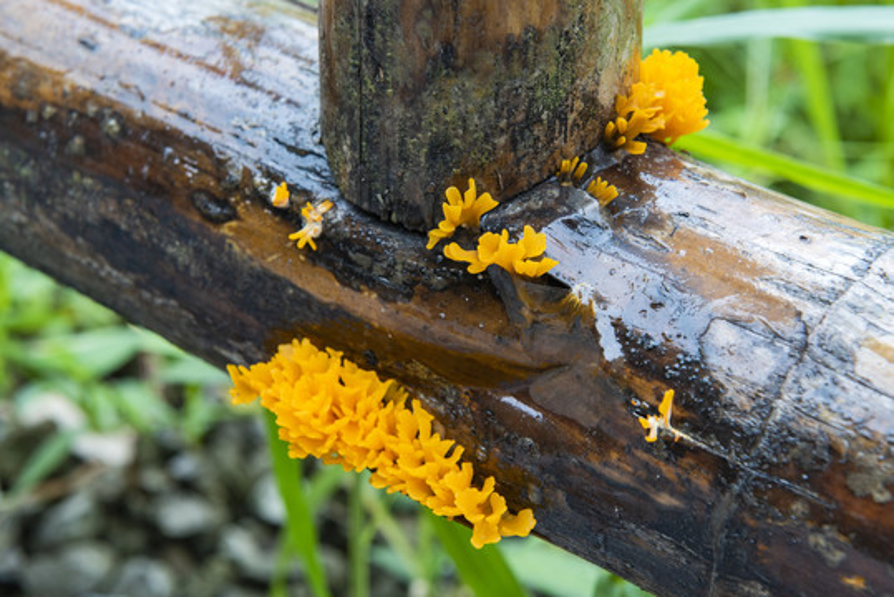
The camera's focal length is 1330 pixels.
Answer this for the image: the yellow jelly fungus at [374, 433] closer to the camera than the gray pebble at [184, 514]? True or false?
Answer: True
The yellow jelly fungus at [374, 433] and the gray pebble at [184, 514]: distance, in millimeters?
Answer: 247 mm
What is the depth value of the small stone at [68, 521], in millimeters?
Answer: 549 mm
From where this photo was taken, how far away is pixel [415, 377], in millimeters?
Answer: 356 mm
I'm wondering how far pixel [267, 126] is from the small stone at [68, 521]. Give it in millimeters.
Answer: 246 mm
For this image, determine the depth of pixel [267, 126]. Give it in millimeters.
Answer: 375 mm
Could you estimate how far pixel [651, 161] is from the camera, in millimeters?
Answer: 362 mm
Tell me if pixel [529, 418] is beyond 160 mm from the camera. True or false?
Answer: True
